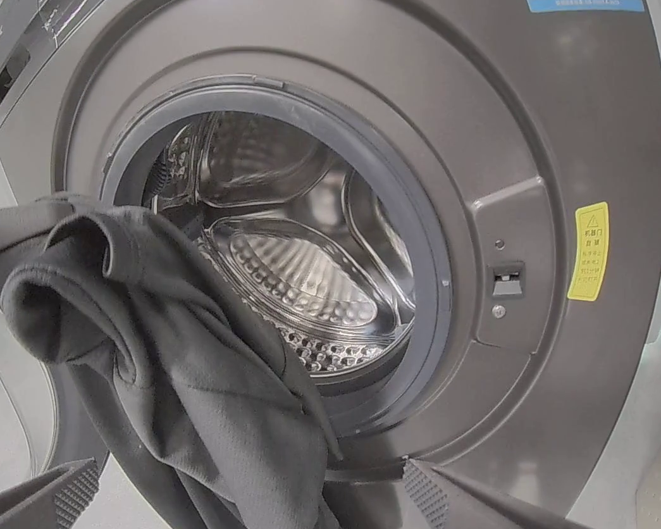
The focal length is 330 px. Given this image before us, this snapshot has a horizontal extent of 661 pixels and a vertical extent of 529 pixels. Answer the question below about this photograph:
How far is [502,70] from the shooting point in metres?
0.15

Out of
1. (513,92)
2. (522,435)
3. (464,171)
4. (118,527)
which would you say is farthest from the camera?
(118,527)

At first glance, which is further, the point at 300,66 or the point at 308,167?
the point at 308,167

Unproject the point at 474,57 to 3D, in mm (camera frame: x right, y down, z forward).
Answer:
(75, -101, 149)

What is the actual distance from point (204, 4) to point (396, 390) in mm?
298

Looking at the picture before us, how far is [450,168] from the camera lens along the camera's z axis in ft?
0.59

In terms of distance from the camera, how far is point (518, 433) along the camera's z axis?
8.79 inches

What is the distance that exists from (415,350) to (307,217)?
34.6 centimetres

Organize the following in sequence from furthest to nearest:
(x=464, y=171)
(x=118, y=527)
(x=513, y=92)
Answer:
(x=118, y=527) > (x=464, y=171) > (x=513, y=92)

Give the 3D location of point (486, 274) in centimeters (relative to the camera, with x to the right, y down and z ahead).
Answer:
(9.4, 0.5, 19.6)

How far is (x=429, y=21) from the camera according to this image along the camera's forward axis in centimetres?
14.7

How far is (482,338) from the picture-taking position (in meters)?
0.21

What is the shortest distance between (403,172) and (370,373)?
203 mm

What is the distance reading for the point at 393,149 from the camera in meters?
0.18

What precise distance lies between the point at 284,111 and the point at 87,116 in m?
0.19

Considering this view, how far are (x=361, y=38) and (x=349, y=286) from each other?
43.8cm

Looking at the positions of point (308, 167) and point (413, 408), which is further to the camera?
point (308, 167)

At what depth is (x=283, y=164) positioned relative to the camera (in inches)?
20.04

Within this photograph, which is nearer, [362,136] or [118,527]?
[362,136]

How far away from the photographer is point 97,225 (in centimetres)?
9.6

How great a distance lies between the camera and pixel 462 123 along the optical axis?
167 mm

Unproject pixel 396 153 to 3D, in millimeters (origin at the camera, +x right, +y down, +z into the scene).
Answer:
(38, -61, 183)

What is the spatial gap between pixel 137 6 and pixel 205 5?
0.177ft
